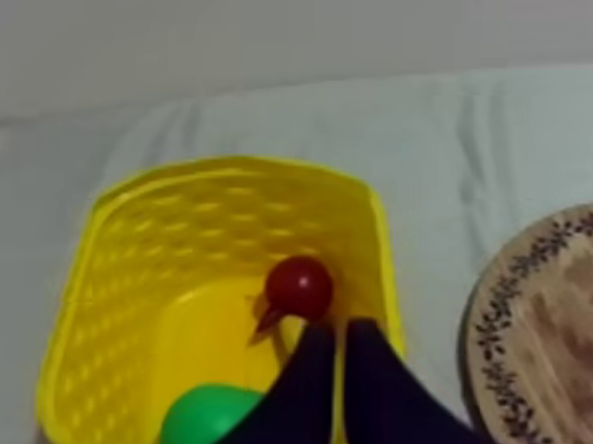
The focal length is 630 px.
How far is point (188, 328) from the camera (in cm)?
43.7
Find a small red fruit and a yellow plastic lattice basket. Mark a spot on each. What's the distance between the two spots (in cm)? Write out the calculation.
Small red fruit: pixel (299, 284), depth ≈ 41.6 cm
Yellow plastic lattice basket: pixel (130, 326), depth ≈ 39.8 cm
Difference across the image ≈ 11.7 cm
Depth difference = 41.6 − 39.8 = 1.8 cm
Straight-line distance = √(difference across the image² + depth difference²) = √(11.7² + 1.8²) = 11.8 cm
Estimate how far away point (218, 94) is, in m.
0.678
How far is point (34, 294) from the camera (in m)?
0.477
